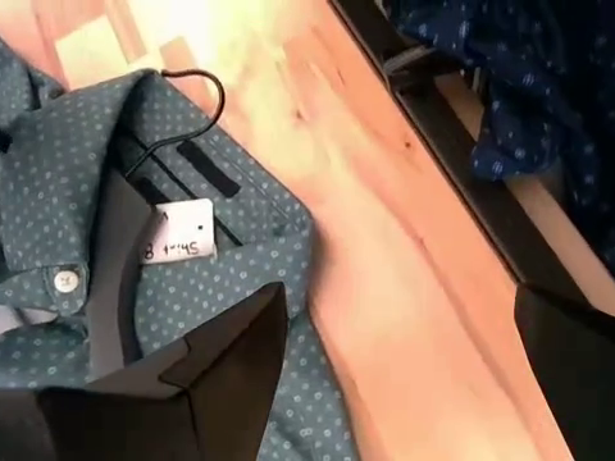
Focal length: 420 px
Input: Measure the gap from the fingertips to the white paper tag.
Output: 7.0 in
